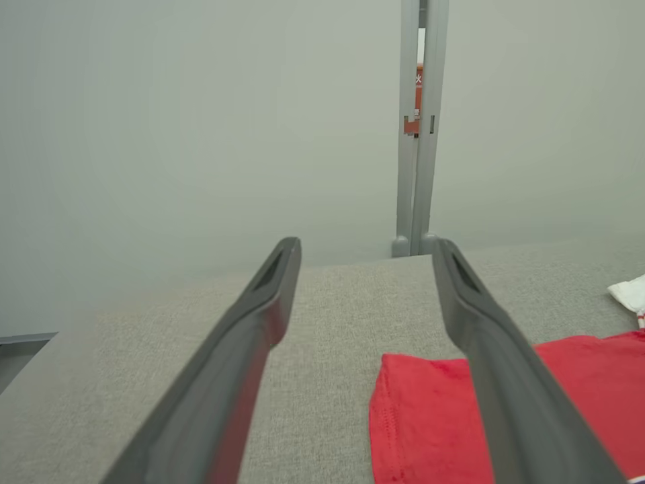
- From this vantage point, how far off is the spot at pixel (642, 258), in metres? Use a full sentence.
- In camera coordinates, the spot at pixel (642, 258) has a depth of 0.376 m.
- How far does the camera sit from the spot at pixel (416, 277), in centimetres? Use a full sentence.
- The range from the camera to the spot at pixel (416, 277) is 38.3 cm.
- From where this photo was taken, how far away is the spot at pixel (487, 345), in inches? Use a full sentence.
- Looking through the camera, the spot at pixel (487, 345) is about 2.7 in away.
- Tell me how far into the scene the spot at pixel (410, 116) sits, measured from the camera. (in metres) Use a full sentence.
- Measured from the camera, the spot at pixel (410, 116) is 0.612 m away.
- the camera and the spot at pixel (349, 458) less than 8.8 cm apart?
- No.
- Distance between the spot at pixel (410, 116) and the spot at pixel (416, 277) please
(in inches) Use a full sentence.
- A string stretched from the spot at pixel (410, 116) to the spot at pixel (416, 277) would measure 14.6 in.
